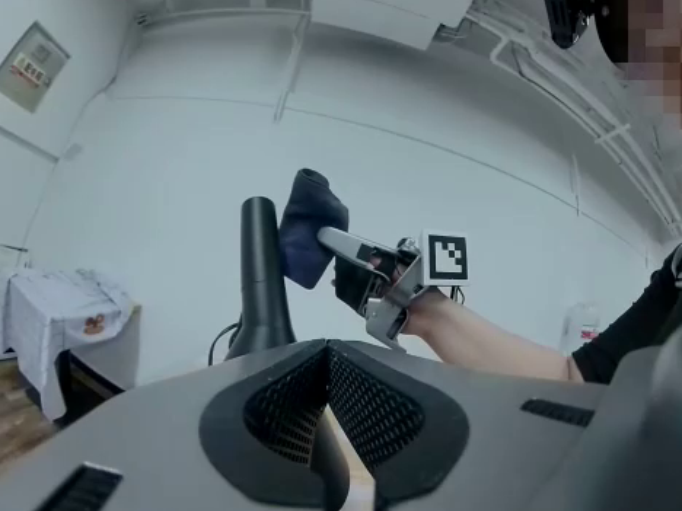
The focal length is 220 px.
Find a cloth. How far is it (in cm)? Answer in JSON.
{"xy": [312, 208], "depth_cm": 28.1}
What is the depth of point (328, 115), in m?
1.33
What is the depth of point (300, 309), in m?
1.10
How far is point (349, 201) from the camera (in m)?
1.23
